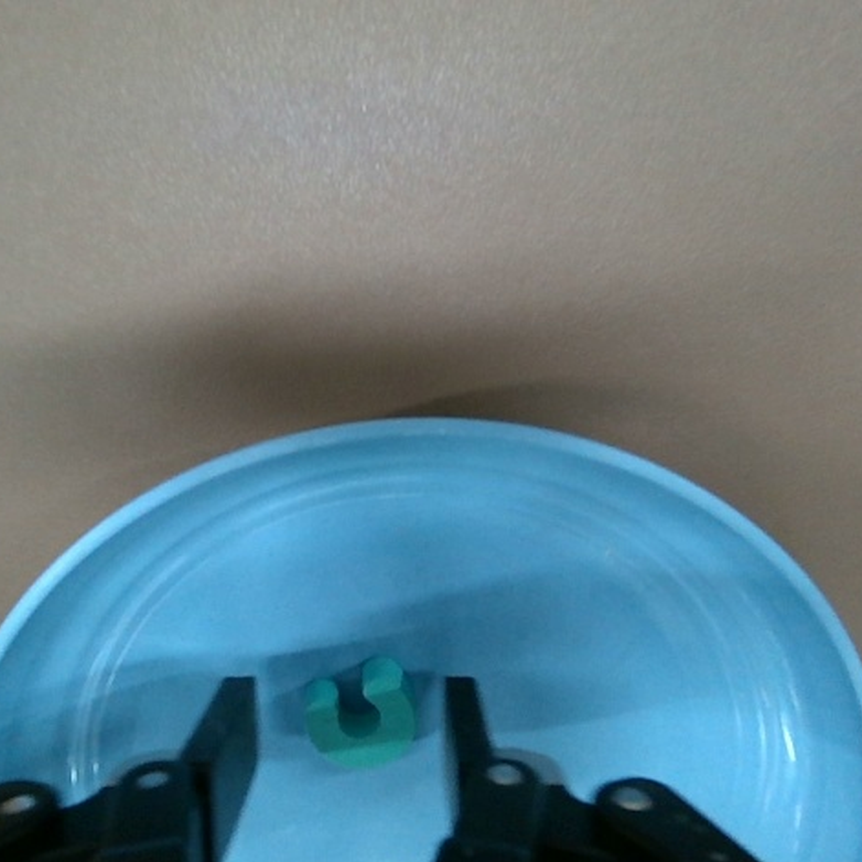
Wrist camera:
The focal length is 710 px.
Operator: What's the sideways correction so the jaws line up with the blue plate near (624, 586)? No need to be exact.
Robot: 61 millimeters right or so.
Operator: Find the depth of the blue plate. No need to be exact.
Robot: 155 millimeters from the camera.
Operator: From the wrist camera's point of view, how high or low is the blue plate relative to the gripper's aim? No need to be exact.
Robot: 32 millimeters up relative to the gripper axis.
